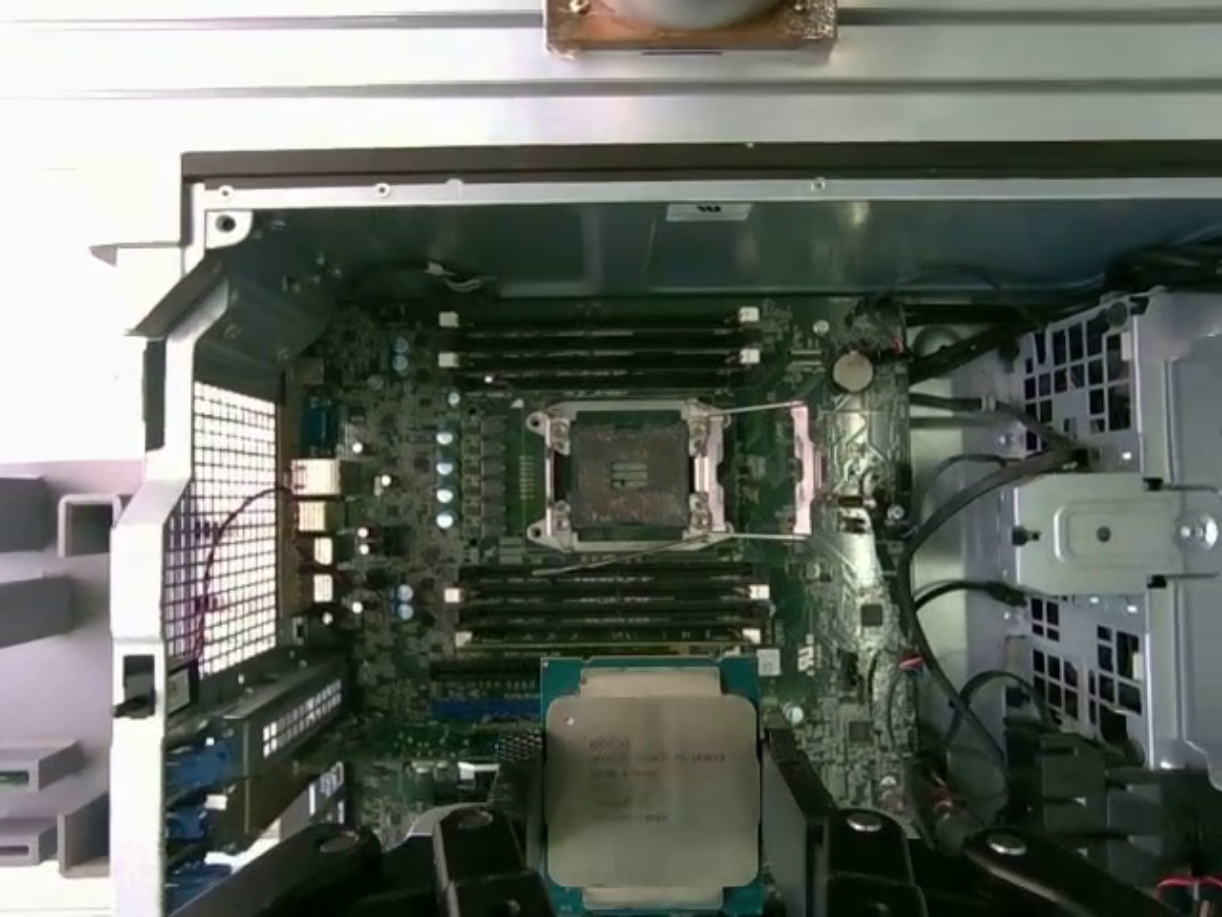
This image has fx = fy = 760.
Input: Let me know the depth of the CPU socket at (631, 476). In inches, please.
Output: Roughly 15.0 inches.
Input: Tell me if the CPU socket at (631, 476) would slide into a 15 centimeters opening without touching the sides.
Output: Yes.
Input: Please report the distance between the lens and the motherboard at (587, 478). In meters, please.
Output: Roughly 0.381 meters.
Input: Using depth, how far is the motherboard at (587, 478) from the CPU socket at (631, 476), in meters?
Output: Roughly 0.022 meters.
